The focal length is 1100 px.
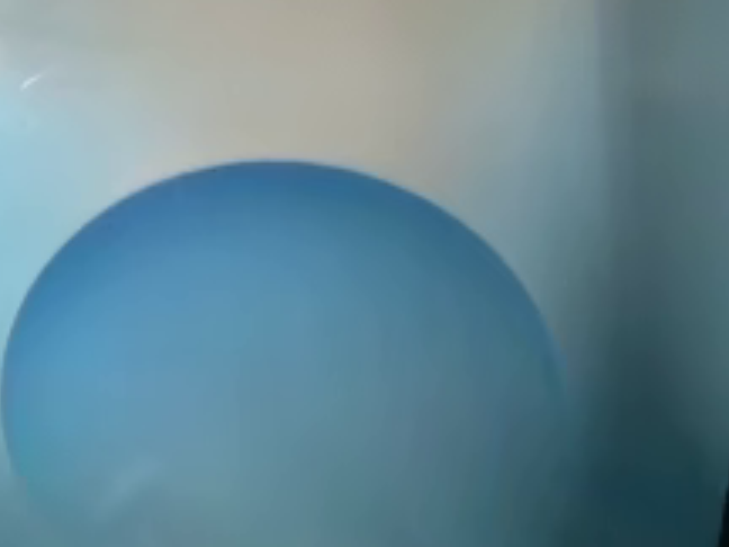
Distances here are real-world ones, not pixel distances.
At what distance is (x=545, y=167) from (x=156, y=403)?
0.109ft

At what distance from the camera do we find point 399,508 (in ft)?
0.282

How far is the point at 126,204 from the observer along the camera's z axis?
0.077 metres

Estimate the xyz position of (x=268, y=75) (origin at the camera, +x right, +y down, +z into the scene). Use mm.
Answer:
(-7, -14, 76)

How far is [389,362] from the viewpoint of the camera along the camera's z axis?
0.272ft

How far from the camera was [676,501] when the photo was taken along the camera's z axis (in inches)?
3.40

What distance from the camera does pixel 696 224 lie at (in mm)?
80

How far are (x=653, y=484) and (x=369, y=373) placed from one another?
0.078 feet

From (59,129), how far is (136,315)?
0.048 feet

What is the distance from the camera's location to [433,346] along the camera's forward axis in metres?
0.083

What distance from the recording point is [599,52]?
0.076 meters

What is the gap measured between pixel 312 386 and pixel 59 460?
20 mm

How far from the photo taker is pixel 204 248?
0.079 meters

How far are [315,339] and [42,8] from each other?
0.100ft

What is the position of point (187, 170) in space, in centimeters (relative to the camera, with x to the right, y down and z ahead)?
(-1.3, -0.7, 7.7)

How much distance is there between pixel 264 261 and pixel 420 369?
1.4cm

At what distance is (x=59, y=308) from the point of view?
0.079m

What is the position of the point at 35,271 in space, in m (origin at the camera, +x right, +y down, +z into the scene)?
(-0.024, 0.000, 0.078)
